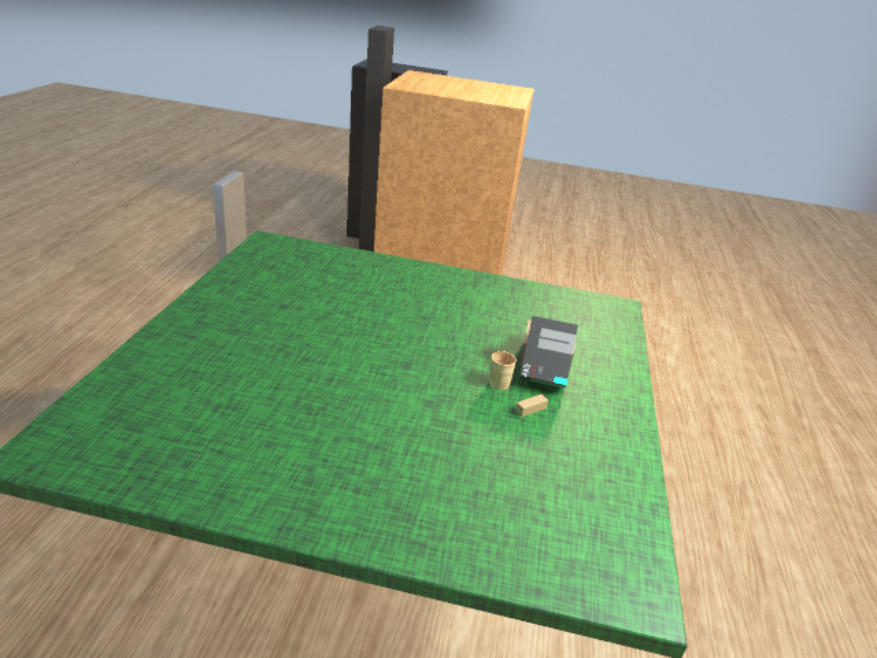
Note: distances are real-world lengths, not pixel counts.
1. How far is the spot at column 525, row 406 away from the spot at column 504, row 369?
About 3 inches
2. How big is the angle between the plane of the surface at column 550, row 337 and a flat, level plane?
About 48 degrees
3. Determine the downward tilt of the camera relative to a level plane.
About 31 degrees
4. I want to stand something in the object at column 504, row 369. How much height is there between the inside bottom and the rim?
About 2 inches
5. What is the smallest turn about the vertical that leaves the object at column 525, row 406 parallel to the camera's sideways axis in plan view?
About 32 degrees
